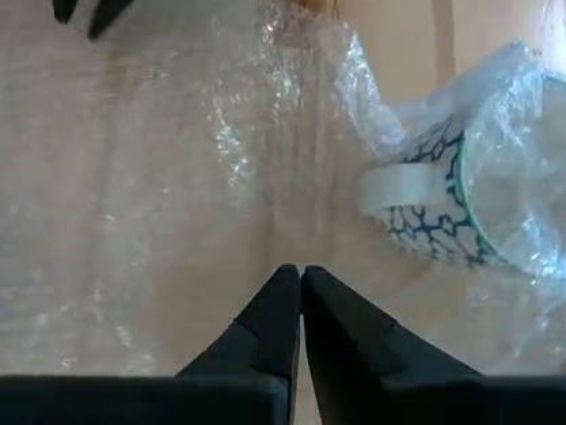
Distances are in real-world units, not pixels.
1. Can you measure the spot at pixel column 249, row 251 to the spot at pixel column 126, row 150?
8 cm
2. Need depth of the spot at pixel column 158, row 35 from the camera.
22 cm
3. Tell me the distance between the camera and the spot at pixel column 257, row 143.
23 cm
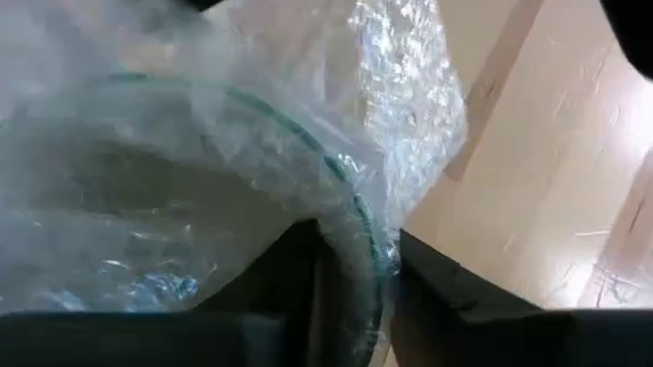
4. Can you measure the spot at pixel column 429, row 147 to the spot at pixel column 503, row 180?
4 cm
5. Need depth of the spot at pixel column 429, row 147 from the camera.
14 cm
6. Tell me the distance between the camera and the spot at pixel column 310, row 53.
13 cm
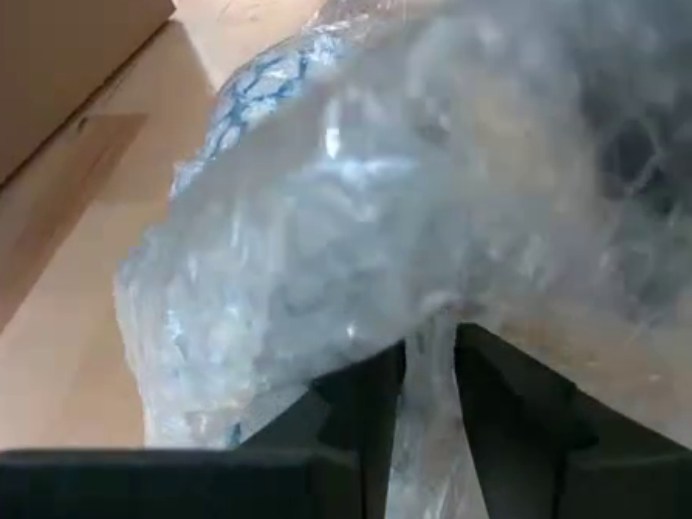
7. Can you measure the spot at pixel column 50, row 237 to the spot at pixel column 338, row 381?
23 cm
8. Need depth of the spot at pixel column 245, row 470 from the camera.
4 cm
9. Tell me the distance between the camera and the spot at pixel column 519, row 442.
7 cm
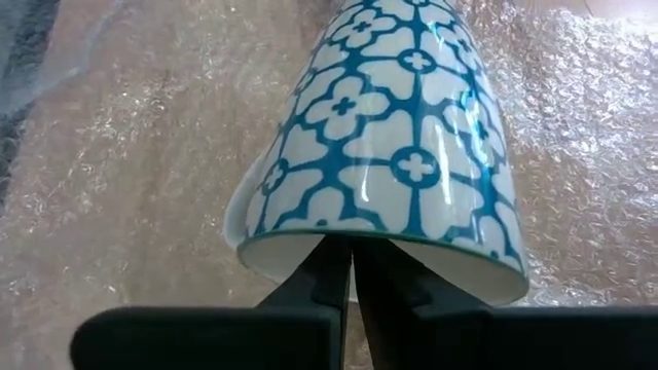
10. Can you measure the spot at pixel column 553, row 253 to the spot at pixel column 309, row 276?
12 cm
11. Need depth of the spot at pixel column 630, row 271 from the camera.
14 cm
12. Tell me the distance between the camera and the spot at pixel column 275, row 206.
9 cm
